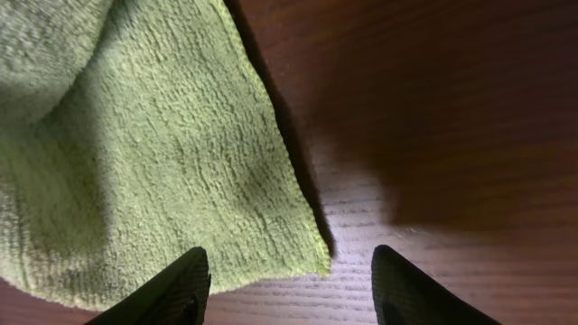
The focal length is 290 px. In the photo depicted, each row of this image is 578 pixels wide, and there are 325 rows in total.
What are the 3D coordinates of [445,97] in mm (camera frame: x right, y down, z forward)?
(50, -20, 91)

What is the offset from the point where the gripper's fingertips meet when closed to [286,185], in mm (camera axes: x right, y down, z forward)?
(0, -25, 19)

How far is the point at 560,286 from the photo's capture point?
0.094 metres

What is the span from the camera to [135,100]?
12.7 cm

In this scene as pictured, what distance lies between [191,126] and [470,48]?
103mm

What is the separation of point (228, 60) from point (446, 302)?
0.100m

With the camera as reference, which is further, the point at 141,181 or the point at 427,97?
the point at 141,181

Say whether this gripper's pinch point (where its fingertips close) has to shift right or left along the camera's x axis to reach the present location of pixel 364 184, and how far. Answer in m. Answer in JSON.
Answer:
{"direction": "right", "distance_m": 0.029}

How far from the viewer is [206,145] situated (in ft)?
0.399

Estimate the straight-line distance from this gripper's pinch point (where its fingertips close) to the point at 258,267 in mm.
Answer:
31

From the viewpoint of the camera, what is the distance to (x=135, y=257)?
0.480ft

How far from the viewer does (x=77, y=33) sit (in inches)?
4.27

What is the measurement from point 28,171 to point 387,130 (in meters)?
0.150

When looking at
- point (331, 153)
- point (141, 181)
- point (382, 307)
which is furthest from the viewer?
point (141, 181)

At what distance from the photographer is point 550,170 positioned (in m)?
0.087

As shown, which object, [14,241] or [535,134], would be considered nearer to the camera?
[535,134]

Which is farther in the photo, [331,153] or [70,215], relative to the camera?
[70,215]

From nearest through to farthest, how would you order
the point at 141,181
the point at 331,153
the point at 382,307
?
the point at 382,307 → the point at 331,153 → the point at 141,181

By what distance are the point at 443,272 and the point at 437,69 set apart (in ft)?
0.233

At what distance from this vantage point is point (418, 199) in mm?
102

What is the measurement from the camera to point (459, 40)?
0.086 m

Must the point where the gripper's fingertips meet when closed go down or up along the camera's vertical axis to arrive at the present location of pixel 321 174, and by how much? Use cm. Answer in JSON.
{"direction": "up", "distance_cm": 3.0}

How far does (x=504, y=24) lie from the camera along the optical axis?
8.2 cm

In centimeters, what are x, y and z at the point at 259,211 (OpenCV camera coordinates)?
(-1.1, 2.0, 11.9)

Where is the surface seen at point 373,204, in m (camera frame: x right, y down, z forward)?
(0.032, 0.016, 0.108)

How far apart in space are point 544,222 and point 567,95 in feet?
0.127

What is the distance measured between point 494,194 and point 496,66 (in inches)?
1.56
